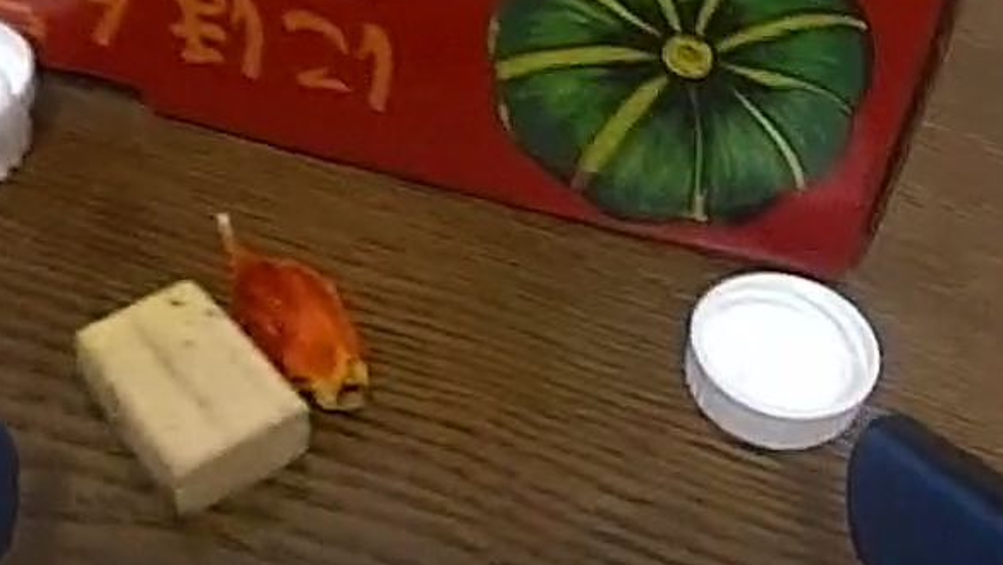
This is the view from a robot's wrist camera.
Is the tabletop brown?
Yes, the tabletop is brown.

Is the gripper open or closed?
It is open.

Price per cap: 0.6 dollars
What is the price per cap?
The price per cap is 0.6 dollars.

Measure the straight-line distance from the yellow block near (194, 419) to the orange-red scrap near (301, 325).
2.3 cm

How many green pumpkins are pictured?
Just one.

Determine whether the yellow block near (194, 419) is narrower than 5 cm. (yes/no)
yes

